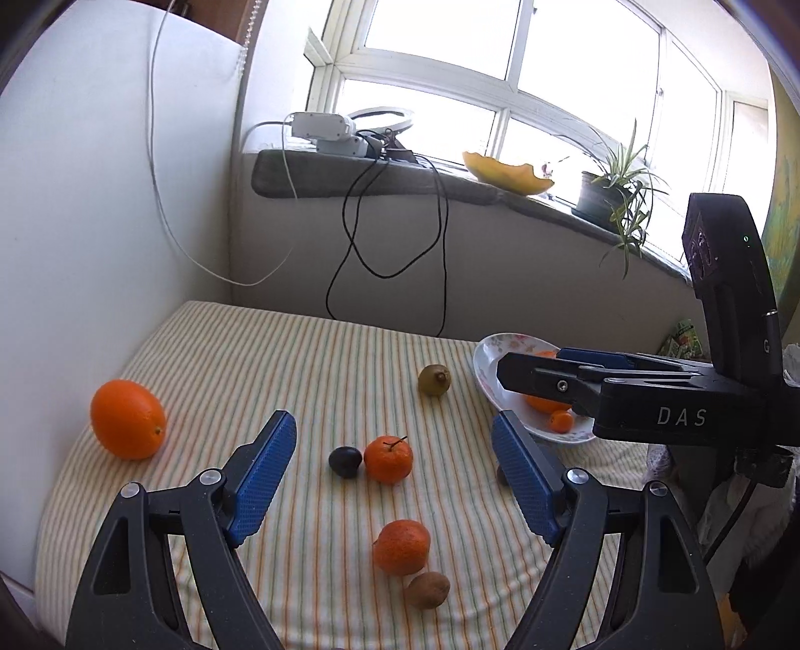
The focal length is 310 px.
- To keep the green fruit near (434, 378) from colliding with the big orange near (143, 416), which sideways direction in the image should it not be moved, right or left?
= left
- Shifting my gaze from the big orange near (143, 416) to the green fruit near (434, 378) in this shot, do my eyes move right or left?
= right
